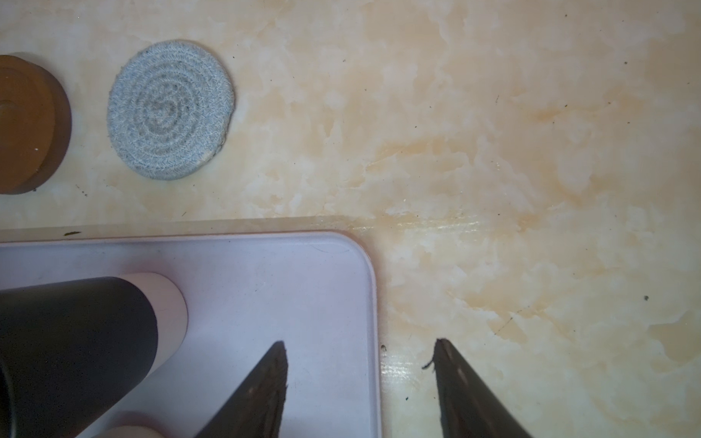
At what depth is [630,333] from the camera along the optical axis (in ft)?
0.562

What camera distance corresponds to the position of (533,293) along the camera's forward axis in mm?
179

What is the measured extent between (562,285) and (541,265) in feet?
0.063

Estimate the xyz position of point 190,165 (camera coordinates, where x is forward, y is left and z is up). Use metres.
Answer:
(0.206, 0.125, 0.040)

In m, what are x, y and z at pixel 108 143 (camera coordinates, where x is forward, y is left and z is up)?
(0.223, 0.204, 0.061)

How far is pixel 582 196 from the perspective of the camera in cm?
17.5

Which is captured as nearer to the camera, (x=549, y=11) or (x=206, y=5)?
(x=549, y=11)

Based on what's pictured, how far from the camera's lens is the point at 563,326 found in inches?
6.97

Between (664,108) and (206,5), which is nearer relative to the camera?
(664,108)

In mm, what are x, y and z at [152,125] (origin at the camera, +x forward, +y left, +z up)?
(210, 159, 71)

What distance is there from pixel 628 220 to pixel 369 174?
184mm

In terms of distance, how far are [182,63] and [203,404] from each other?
253 millimetres

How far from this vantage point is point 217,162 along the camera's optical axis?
21.0 centimetres

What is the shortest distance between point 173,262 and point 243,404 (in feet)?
0.607

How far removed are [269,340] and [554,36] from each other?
0.298 metres

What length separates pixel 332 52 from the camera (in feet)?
0.647

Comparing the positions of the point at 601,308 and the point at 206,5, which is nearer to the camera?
the point at 601,308

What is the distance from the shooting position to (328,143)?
0.650ft

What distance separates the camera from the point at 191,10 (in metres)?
0.213

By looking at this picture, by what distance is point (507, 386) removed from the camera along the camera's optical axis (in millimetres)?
182

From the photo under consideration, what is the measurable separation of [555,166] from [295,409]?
0.253 meters
